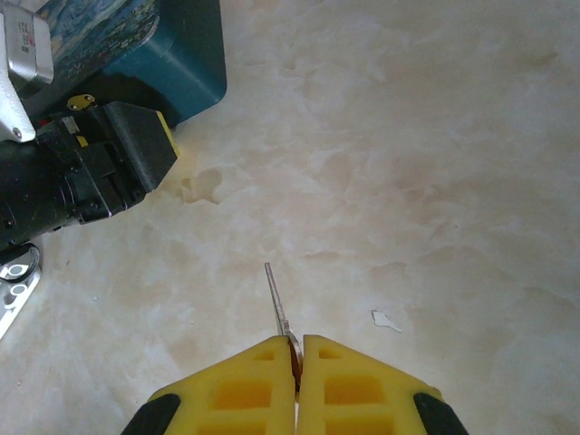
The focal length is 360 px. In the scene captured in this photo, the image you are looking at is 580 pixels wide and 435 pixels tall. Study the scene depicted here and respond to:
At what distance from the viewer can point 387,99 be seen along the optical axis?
0.698 feet

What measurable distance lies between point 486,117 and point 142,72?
0.694ft

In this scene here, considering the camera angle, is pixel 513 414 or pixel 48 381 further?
pixel 48 381

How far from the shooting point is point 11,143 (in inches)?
7.53

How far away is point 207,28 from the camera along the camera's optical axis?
278 millimetres

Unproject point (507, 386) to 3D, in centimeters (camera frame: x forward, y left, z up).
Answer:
(14.8, -9.1, -6.9)

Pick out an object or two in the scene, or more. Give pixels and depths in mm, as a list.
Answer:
- key (276, 304): 208 mm

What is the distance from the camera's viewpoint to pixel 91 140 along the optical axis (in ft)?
0.715

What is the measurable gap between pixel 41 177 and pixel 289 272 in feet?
0.480

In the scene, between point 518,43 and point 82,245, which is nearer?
point 518,43

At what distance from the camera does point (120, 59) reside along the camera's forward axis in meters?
0.223

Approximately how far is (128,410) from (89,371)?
0.174 ft

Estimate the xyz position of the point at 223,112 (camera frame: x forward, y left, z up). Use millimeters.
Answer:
(276, 52, 84)

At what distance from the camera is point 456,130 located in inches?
7.42

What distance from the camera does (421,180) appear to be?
0.189 metres

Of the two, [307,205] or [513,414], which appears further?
[307,205]

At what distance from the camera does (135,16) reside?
0.227 m

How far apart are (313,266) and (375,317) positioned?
4.5cm
